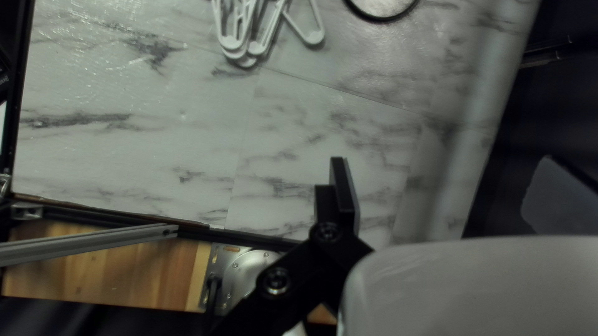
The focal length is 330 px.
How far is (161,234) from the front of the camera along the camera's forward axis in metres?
0.490

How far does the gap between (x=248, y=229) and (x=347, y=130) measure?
0.232 metres

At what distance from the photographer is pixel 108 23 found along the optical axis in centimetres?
44.6

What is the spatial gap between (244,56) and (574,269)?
1.591 feet

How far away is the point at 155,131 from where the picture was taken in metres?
0.486

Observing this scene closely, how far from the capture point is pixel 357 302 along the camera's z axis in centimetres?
6.8

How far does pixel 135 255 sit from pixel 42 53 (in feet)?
1.013

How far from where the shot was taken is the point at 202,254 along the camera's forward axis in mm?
537

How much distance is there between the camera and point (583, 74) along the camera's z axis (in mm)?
634

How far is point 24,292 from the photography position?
1.609 feet

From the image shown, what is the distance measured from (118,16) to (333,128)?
346mm

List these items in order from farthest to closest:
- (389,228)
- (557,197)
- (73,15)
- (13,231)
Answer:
(389,228), (13,231), (73,15), (557,197)

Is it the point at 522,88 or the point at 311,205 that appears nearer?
the point at 311,205

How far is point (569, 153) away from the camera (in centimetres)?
63.0

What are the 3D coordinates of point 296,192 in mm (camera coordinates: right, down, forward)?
(-7, 35, 554)

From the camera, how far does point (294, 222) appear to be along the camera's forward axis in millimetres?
564

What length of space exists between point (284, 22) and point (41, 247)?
0.425 meters

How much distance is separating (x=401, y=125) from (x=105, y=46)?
467 millimetres

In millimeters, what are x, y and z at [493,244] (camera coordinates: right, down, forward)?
(44, 17, 76)

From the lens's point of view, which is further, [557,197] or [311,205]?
[311,205]

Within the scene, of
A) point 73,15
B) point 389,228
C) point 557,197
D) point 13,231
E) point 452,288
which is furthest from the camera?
point 389,228

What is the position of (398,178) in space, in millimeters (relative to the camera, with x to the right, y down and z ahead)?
(175, 12, 593)
